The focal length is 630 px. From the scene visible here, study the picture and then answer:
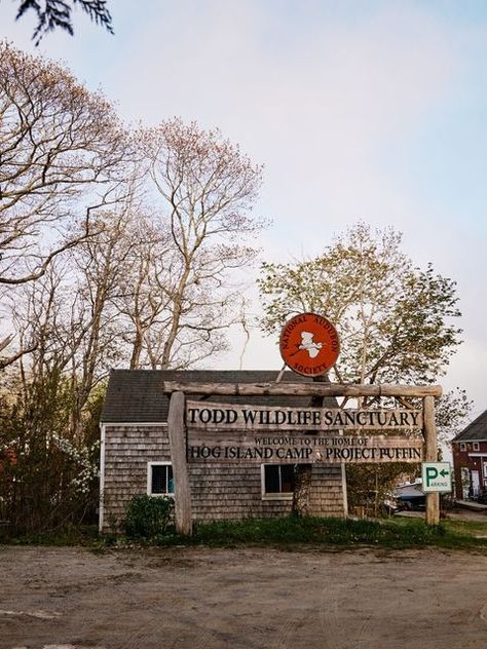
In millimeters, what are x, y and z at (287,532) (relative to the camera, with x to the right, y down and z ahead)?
(895, 4265, 12992)

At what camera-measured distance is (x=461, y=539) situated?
515 inches

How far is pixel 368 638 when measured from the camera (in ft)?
18.9

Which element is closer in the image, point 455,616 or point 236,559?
point 455,616

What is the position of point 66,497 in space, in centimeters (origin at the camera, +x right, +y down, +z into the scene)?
(-411, 401, 1469)

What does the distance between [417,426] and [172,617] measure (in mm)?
9404

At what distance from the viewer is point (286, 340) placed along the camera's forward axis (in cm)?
1525

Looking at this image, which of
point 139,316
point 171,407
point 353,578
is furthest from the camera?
point 139,316

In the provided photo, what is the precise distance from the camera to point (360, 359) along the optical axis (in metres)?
31.7

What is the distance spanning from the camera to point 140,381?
2191 centimetres

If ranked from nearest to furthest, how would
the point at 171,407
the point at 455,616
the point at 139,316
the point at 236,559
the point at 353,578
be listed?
the point at 455,616
the point at 353,578
the point at 236,559
the point at 171,407
the point at 139,316

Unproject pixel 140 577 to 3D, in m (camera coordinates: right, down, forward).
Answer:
(-1.44, 3.54, 8.86)

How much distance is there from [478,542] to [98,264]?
23698 mm

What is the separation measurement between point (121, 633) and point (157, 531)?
786cm

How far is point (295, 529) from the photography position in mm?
13180

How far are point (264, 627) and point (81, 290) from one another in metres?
27.6

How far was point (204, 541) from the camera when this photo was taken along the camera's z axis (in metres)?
12.4

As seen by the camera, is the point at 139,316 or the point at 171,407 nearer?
the point at 171,407

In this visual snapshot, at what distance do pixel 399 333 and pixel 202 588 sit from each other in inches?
980

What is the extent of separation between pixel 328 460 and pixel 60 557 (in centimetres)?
607

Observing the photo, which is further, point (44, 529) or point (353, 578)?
point (44, 529)

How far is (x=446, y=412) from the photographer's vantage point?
3294 centimetres

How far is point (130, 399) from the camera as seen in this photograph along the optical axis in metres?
20.6
